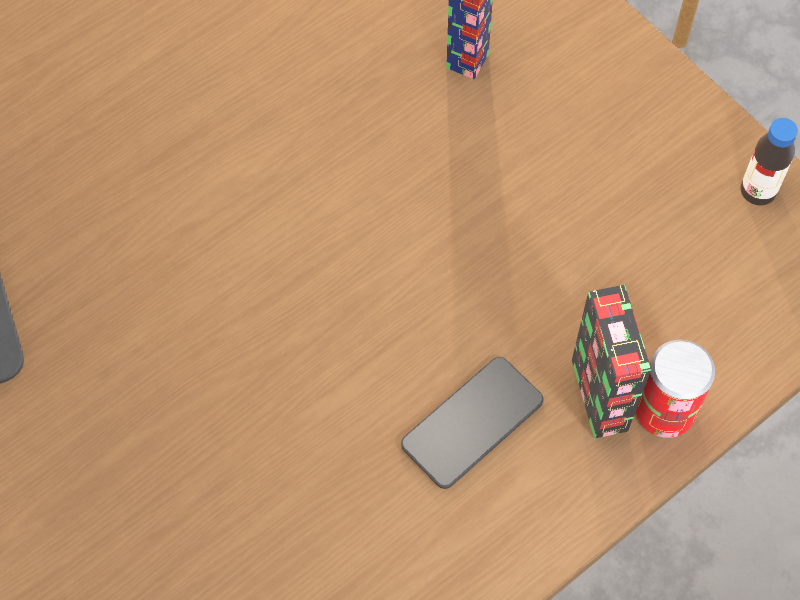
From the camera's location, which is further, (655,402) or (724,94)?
(724,94)

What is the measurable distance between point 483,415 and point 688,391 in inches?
9.17

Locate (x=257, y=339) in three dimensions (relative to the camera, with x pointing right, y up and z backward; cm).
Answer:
(-16.0, -4.4, -164.5)

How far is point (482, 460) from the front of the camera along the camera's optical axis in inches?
62.24

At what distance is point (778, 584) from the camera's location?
2.27 metres

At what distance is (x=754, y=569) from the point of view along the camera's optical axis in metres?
2.28

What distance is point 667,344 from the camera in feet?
4.94

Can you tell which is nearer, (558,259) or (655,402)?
(655,402)

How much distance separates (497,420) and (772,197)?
0.43 meters

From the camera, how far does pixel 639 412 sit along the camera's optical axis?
5.186 ft

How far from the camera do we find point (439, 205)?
1.72 metres

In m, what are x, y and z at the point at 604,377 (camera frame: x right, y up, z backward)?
(0.206, -0.078, -1.475)

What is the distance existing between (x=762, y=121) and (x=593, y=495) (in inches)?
50.09

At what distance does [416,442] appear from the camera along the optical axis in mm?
1582

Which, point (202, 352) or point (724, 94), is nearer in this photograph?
point (202, 352)

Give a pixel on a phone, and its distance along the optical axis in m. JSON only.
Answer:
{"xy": [471, 422], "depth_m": 1.591}

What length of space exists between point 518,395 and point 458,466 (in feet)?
0.35

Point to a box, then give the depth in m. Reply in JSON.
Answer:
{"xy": [610, 361], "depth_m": 1.438}

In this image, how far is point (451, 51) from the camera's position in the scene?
1.76m
